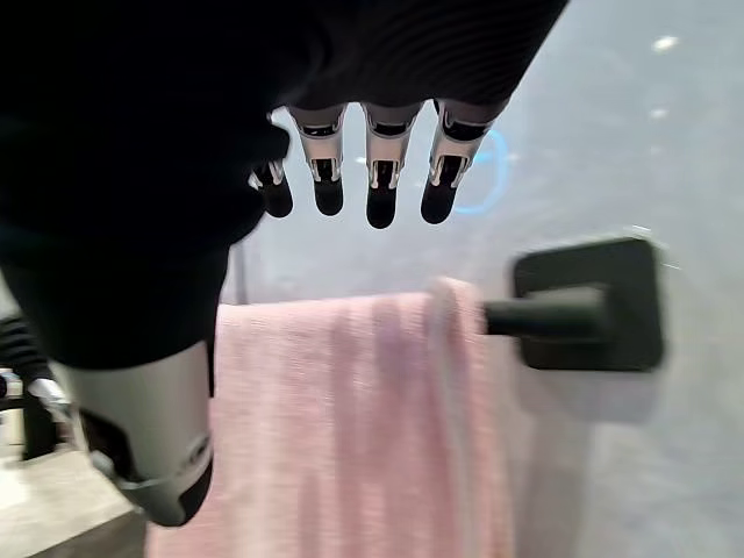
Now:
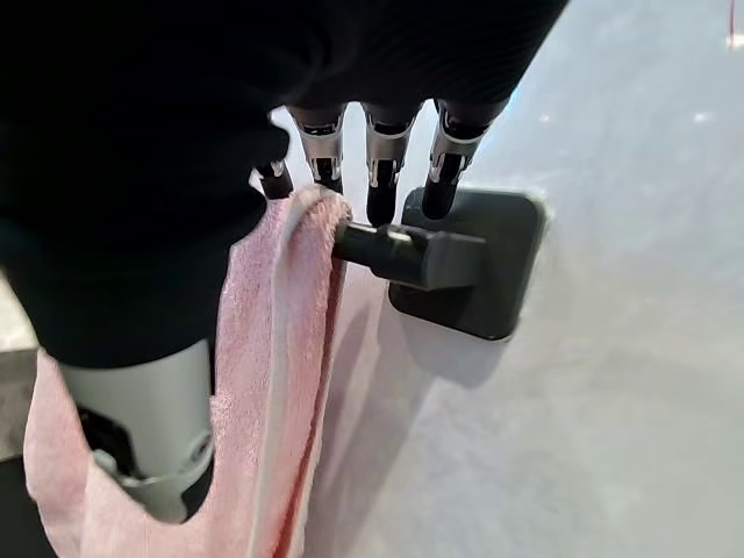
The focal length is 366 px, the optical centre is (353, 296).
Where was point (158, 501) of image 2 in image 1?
on the gripper
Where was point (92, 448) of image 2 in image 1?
on the gripper
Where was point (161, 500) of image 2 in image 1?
on the gripper
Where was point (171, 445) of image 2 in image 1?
on the gripper
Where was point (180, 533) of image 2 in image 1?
out of view
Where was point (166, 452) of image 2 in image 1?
on the gripper
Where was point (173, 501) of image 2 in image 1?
on the gripper
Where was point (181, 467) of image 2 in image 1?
on the gripper
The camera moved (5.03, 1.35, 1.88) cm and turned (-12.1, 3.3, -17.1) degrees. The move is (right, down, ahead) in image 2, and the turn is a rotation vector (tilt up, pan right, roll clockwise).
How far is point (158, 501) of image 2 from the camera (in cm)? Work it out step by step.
In image 1: it moves with the camera, so can't triangulate
Estimated depth ≈ 7.3 cm
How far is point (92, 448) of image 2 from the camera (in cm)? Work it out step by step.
In image 1: it moves with the camera, so can't triangulate
Estimated depth ≈ 6.6 cm
